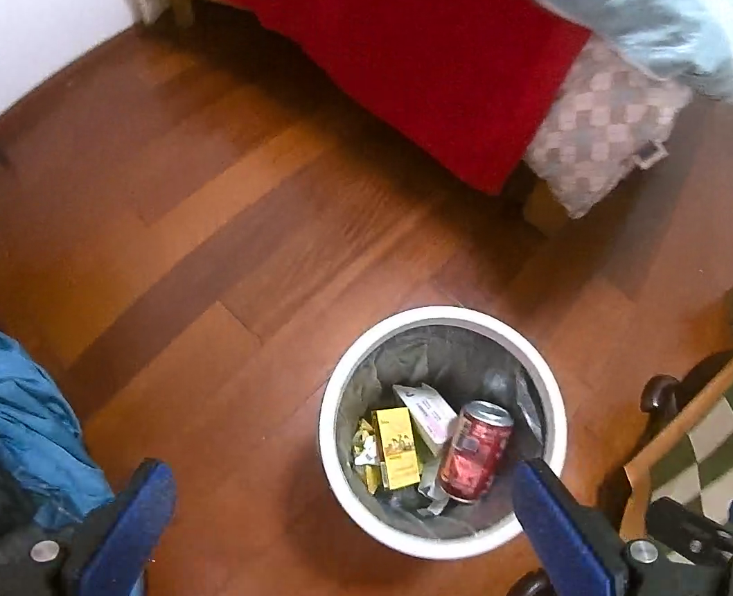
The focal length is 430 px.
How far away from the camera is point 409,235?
0.821 m

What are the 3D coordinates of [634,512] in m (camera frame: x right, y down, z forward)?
(0.375, 0.280, 0.442)

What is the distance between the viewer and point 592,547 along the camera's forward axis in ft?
0.243

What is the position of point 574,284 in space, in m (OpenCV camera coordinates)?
(0.430, -0.036, 0.803)

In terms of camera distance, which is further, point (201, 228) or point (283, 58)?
point (283, 58)

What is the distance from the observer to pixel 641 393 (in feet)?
2.314

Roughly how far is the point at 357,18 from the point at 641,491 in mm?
945

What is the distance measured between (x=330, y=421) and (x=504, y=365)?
20.5 centimetres

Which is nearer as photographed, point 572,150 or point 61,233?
point 572,150

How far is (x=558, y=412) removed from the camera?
395mm

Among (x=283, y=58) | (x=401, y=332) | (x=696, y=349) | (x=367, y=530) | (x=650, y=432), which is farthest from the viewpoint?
(x=283, y=58)

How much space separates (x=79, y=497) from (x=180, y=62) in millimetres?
1228

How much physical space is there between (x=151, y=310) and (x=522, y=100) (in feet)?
2.428

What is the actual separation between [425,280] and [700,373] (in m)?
0.548

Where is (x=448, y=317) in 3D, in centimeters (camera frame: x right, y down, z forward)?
(8.5, 1.9, 43.1)

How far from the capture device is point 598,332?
29.82 inches

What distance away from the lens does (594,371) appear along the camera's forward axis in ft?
2.363

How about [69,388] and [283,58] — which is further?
[283,58]

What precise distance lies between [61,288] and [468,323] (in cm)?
79.7

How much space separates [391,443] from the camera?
507 mm

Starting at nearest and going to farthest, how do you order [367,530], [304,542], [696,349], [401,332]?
[367,530]
[401,332]
[304,542]
[696,349]

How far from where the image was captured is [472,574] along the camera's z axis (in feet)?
1.798

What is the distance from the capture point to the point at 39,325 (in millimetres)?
680
